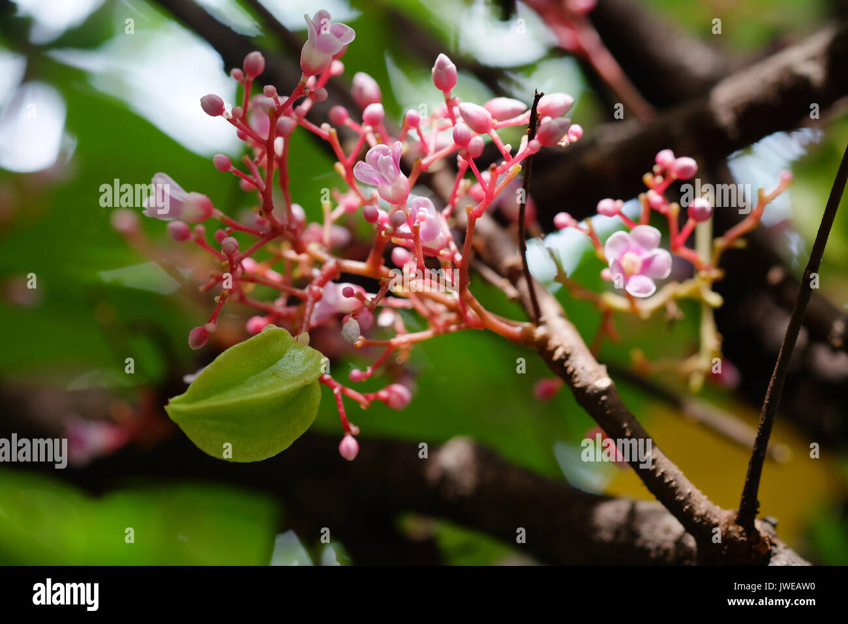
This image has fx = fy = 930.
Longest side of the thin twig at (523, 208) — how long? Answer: 0.038 m
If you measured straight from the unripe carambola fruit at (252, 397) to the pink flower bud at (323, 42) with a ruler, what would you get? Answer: 0.060 m
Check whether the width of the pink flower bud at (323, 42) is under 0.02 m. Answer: yep
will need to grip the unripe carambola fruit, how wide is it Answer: 0.018 m
